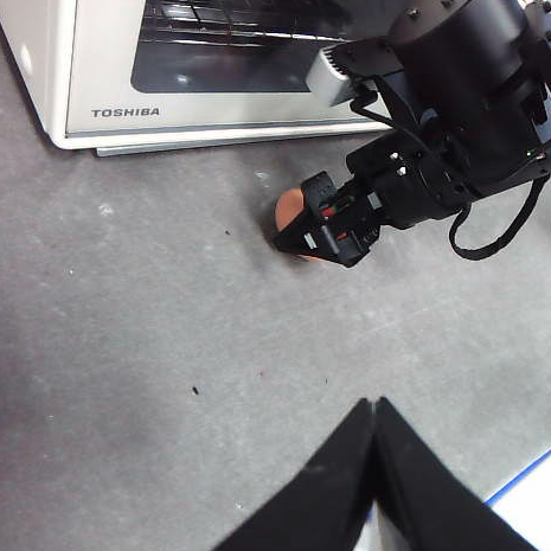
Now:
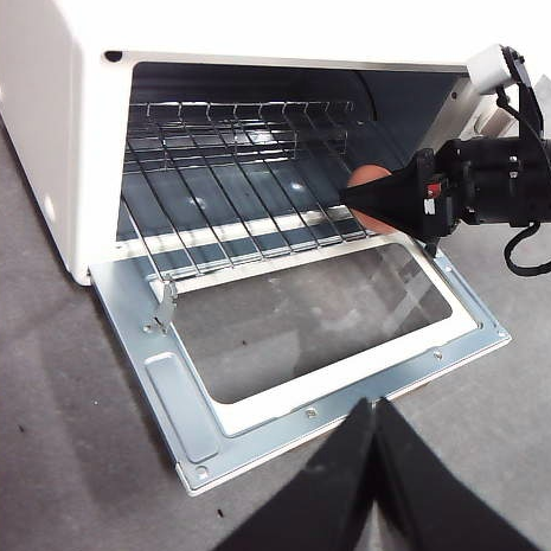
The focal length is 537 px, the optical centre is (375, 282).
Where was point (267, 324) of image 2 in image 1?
[252, 216]
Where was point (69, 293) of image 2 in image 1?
[45, 157]
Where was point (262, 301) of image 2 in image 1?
[248, 193]
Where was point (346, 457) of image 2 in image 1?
on the gripper
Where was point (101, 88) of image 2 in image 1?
out of view
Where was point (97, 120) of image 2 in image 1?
out of view
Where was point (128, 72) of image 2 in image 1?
out of view
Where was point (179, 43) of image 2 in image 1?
out of view
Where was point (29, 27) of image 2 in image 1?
out of view
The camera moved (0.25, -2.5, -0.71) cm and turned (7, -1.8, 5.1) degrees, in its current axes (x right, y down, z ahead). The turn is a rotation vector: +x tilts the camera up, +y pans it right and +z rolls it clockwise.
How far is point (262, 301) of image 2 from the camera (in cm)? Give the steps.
Same point in image 1: (248, 193)
Lens distortion: small
Without the rotation = (248, 193) rotated by (-7, 1.8, -5.1) degrees = (263, 270)
Parallax in y = 270 - 301 = -31 px
Pixels from centre = 270 - 282 = -12 px
Depth = (focal length * move down - pixels from centre * move ahead) / parallax = (537 * (-2.5) - (-12) * (-0.71)) / (-31) = (-1342.5 - 8.52) / (-31) = -1351.02 / (-31) = 43.6 cm
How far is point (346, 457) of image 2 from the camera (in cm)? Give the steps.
Same point in image 1: it moves with the camera, so can't triangulate
Depth ≈ 9.2 cm
